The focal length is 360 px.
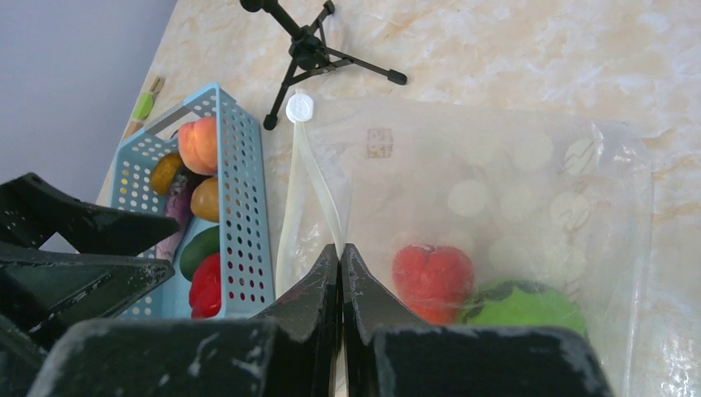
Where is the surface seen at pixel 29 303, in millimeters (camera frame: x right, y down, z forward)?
(-188, 59, 206)

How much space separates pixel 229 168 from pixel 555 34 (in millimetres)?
354

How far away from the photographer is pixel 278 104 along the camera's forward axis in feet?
1.51

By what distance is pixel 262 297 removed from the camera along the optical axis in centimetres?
37.0

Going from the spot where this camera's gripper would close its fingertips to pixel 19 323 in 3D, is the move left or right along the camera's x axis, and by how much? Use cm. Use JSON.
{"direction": "left", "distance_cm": 18.2}

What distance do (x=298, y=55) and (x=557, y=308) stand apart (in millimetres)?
361

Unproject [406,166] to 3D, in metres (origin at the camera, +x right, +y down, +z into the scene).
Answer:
(0.057, -0.036, 0.370)

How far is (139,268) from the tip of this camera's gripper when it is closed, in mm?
155

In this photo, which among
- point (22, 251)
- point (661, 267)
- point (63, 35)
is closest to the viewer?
point (22, 251)

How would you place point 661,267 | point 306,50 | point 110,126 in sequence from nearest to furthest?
1. point 661,267
2. point 306,50
3. point 110,126

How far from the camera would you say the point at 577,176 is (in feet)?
0.95

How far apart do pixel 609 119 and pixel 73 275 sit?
40.3 cm

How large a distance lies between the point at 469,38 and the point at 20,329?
43.5 centimetres

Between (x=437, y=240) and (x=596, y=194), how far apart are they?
131mm

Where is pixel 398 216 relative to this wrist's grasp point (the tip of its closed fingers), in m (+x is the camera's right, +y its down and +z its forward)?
(0.051, -0.005, 0.208)

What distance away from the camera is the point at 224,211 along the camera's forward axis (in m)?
0.36

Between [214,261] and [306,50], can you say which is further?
[306,50]

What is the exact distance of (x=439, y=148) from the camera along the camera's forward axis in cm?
35.8

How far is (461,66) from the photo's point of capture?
0.37 meters

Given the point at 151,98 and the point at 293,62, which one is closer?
the point at 293,62

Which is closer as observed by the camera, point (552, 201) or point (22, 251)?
point (22, 251)

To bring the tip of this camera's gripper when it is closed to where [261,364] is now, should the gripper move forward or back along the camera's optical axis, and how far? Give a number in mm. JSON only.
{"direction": "back", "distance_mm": 117}

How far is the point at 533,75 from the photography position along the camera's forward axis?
33.2cm

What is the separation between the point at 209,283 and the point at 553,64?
39.2 centimetres

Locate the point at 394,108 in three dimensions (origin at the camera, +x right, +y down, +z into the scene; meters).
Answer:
(0.048, -0.102, 0.396)

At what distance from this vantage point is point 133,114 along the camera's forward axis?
68.3cm

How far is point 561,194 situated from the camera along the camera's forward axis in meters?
0.29
